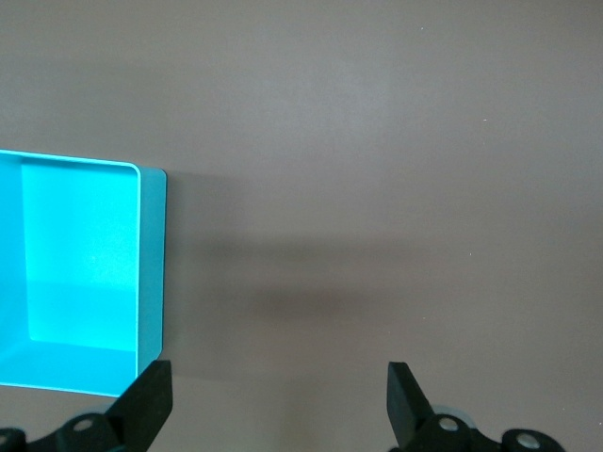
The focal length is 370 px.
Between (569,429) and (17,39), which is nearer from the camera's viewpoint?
(17,39)

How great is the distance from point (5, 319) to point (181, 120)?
40.3cm

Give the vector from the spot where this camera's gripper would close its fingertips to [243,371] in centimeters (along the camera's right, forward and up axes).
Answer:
(-8.9, 43.1, -16.9)

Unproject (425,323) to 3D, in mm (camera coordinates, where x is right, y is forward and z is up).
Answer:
(189, 569, -146)

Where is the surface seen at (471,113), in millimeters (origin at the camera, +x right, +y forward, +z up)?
(235, 511, 164)

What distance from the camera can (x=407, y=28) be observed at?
0.49 meters

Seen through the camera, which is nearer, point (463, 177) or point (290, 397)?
point (463, 177)

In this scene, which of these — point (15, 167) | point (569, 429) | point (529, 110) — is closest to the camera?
point (529, 110)

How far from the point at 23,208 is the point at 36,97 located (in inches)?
6.66

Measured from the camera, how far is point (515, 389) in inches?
22.95

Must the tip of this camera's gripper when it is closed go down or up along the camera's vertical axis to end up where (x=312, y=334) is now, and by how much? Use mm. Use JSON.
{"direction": "down", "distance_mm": 104}

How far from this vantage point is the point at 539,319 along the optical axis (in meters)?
0.56

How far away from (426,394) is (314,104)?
19.17 inches

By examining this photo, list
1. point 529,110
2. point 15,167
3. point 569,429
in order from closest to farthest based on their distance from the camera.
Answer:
1. point 529,110
2. point 15,167
3. point 569,429

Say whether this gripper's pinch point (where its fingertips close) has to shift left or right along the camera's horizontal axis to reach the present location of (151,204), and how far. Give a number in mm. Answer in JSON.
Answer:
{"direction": "left", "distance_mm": 194}

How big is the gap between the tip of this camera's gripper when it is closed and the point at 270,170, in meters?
0.40

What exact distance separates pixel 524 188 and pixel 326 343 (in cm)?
37.6

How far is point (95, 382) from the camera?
0.52m

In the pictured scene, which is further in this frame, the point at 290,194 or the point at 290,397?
the point at 290,397

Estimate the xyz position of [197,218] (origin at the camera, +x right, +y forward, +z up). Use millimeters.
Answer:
(-162, 553, 17)

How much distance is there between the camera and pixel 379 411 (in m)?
0.60

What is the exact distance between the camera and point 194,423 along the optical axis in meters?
0.62

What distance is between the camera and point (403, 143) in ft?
1.71

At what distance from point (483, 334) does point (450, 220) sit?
7.54 inches

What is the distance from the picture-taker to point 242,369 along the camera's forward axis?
23.42 inches

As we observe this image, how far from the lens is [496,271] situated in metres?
0.55

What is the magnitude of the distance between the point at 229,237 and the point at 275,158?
138 mm
